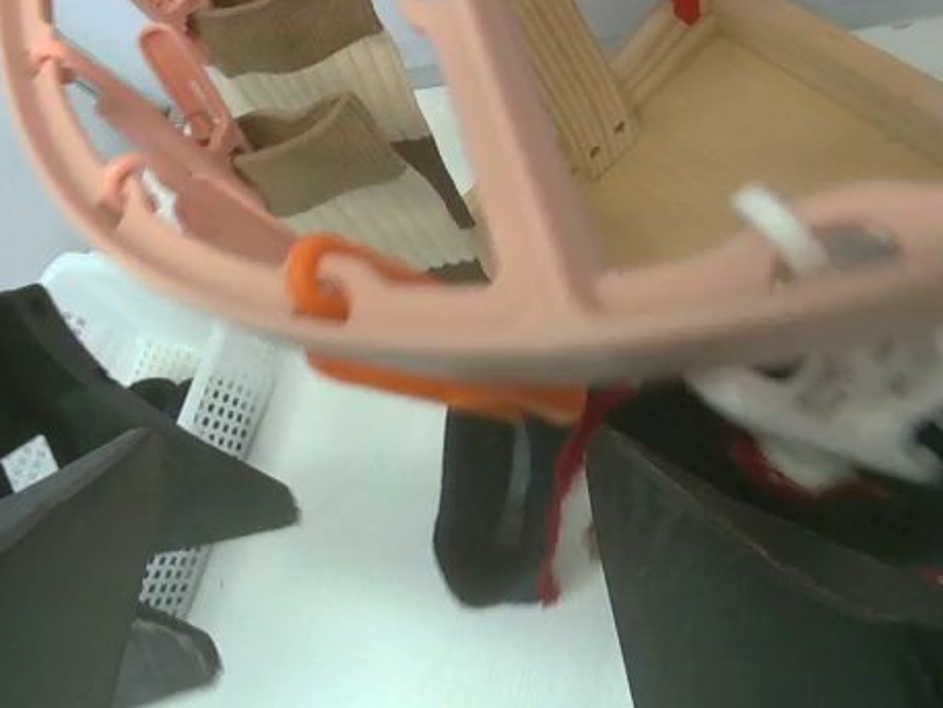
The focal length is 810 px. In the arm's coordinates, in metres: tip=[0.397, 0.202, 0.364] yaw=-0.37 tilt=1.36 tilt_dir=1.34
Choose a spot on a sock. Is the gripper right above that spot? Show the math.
Sock: at (320, 164)
Where the gripper would land: (461, 492)
Offset right in the picture ≈ -0.047 m
Offset up in the picture ≈ 0.112 m
Picture right, in the arm's axes = (cos(yaw), sin(yaw)) = (cos(-0.37), sin(-0.37)) = (0.932, -0.362)
Picture up, in the arm's axes = (-sin(yaw), cos(yaw)) = (0.362, 0.932)
Move = offset right × picture right + offset up × picture up = -0.047 × (0.932, -0.362) + 0.112 × (0.362, 0.932) = (-0.003, 0.121) m
Target = tip + move = (0.397, 0.202) + (-0.003, 0.121) = (0.394, 0.323) m
Length of the move = √((-0.003)² + 0.121²) = 0.121 m
Lined up (within 0.02 m)? 0.121 ≥ 0.02, so no
